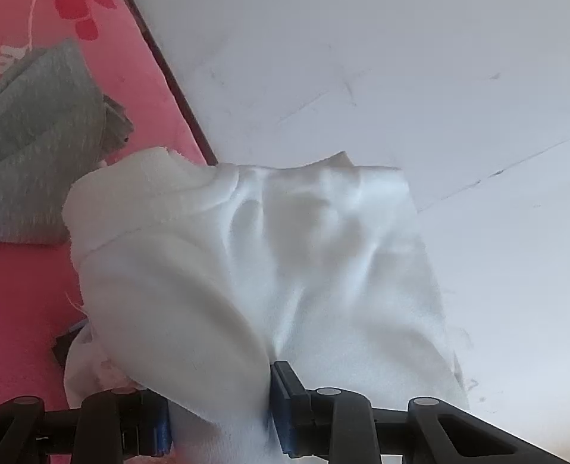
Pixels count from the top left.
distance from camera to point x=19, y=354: 21.7cm
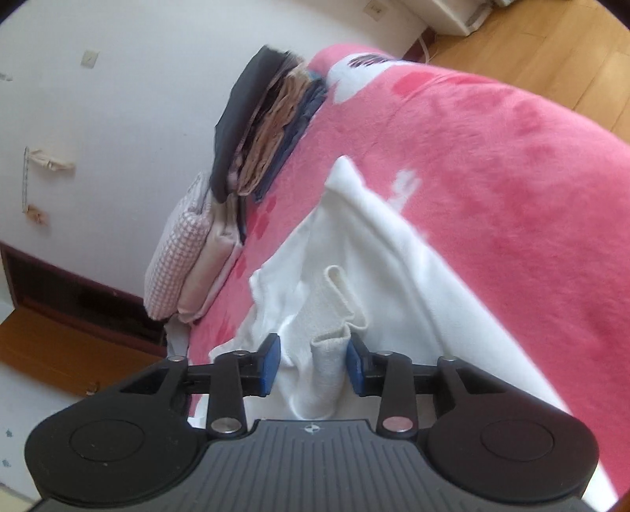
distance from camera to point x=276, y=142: 43.4cm
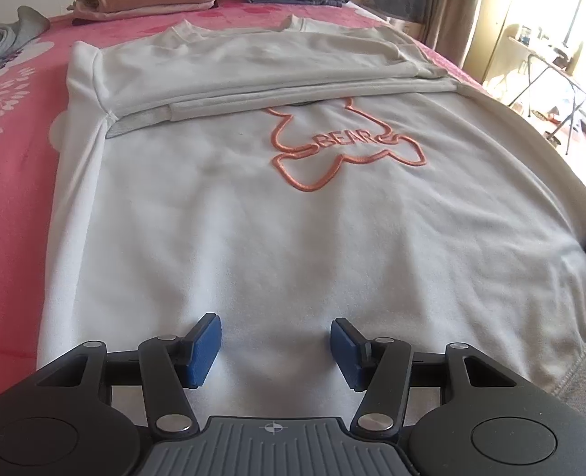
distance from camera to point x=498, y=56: 145.2cm
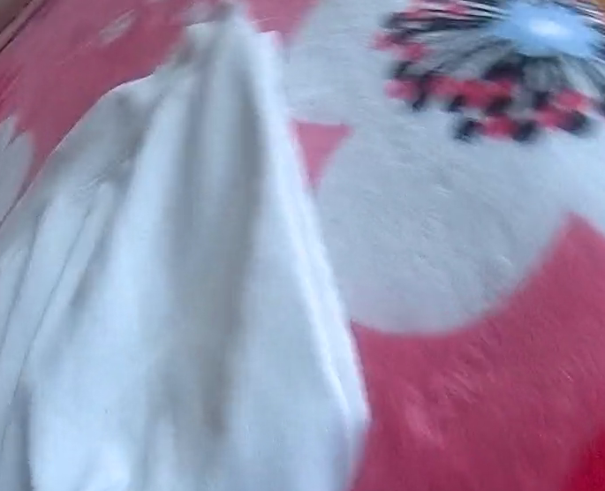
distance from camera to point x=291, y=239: 21.3cm
